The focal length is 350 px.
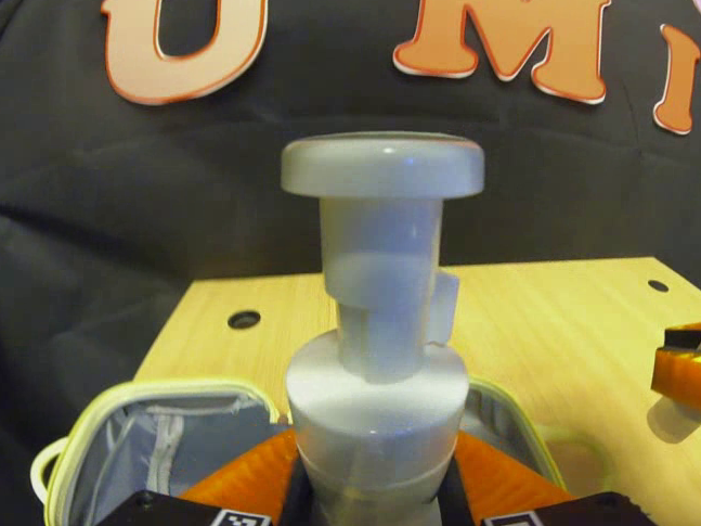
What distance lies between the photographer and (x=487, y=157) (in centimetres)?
50.0

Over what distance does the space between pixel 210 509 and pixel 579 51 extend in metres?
0.693

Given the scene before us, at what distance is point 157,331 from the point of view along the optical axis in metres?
0.641

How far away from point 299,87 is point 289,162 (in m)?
0.441

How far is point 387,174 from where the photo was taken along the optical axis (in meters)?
0.059

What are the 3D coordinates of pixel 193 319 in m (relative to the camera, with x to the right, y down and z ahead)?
(-0.260, 0.101, 0.524)

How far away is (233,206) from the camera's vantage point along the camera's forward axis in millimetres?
526

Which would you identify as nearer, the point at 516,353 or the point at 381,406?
the point at 381,406

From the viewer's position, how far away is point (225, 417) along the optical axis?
0.324m

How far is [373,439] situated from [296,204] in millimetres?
494

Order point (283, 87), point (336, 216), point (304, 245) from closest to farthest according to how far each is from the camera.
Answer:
point (336, 216) < point (283, 87) < point (304, 245)

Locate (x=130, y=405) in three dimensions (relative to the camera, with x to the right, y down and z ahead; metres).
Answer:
(-0.259, 0.178, 0.311)

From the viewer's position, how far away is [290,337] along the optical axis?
0.496 meters

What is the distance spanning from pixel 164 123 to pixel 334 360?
522mm

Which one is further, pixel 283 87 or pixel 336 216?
pixel 283 87

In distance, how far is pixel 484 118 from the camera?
460 millimetres

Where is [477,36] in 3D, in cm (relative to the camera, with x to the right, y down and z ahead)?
(17.1, -37.6, 37.4)

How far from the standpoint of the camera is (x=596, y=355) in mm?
408

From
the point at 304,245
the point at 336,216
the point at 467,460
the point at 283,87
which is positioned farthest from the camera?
the point at 304,245

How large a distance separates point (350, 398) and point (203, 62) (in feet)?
1.701

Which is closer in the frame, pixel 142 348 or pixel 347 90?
pixel 347 90

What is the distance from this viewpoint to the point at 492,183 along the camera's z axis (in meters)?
0.528

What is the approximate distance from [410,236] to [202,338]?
1.633 ft
